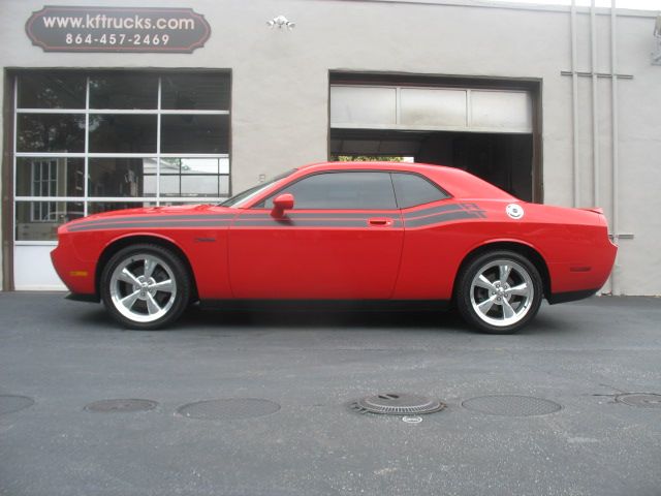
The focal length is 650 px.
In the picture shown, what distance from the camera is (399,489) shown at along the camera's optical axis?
2.64 m

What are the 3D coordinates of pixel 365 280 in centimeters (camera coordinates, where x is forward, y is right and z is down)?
(592, 31, 29)

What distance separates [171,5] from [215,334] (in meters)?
5.79

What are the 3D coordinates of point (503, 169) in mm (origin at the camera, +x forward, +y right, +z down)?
(13625, 3605, -1625)

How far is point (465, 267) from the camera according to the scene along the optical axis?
6.03 metres

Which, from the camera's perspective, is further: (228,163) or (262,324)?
(228,163)

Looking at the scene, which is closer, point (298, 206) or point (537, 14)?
point (298, 206)

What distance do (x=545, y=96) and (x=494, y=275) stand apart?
5.11 metres

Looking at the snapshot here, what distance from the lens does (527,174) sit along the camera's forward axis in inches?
459

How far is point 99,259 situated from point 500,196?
3781mm

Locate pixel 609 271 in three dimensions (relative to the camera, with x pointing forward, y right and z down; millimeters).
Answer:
(6219, 2657, 221)

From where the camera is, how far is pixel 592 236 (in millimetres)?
6082

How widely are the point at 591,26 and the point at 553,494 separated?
9.25 meters

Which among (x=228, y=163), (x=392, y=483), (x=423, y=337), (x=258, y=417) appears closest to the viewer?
(x=392, y=483)

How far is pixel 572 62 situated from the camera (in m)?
10.1

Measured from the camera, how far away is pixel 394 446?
123 inches

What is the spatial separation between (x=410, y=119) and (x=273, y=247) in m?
4.98

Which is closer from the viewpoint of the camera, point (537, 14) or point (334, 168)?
point (334, 168)

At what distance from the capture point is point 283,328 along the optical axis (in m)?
6.29

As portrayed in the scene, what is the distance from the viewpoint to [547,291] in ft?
20.2

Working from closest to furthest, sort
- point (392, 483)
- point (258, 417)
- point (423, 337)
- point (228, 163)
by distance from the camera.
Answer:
point (392, 483) < point (258, 417) < point (423, 337) < point (228, 163)

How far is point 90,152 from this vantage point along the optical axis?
9852mm

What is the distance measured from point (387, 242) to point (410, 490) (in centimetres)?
343
